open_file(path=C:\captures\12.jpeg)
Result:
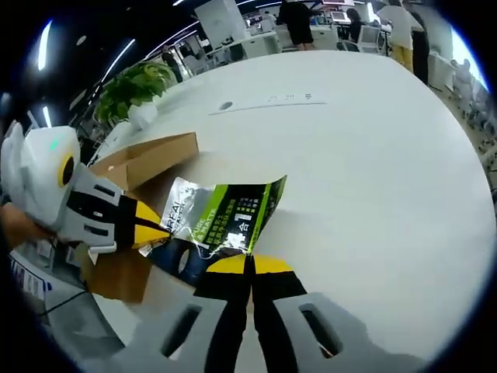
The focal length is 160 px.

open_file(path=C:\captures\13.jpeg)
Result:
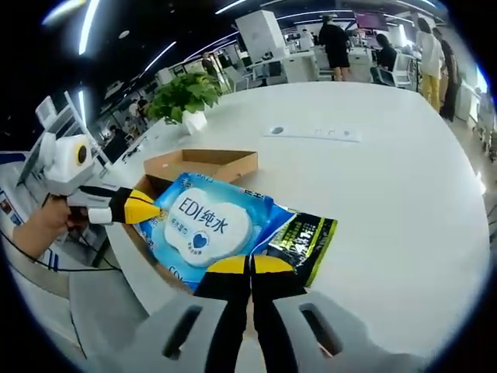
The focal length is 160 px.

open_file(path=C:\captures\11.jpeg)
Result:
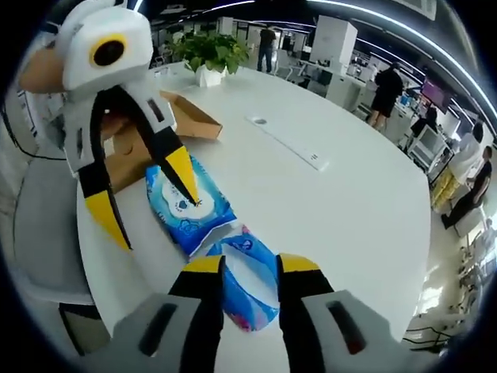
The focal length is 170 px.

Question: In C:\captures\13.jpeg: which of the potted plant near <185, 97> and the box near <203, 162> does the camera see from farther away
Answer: potted plant

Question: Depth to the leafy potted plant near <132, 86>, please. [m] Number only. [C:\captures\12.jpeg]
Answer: 0.424

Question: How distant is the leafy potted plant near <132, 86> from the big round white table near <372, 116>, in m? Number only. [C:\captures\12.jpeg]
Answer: 0.752

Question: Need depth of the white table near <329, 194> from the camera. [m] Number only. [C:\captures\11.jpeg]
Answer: 0.344

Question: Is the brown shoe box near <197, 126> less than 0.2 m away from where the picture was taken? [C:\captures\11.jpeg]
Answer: no

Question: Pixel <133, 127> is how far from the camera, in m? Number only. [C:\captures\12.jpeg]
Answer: 0.723

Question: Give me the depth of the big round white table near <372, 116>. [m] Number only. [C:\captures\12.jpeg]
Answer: 0.219

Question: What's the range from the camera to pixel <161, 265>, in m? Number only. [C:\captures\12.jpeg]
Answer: 0.148

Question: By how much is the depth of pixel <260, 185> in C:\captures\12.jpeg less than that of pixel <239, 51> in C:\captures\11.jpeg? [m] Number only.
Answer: 0.414

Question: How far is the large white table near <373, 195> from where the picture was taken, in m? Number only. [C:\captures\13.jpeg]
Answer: 0.237

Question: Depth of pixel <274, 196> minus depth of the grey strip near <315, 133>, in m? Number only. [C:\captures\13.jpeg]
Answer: -0.097

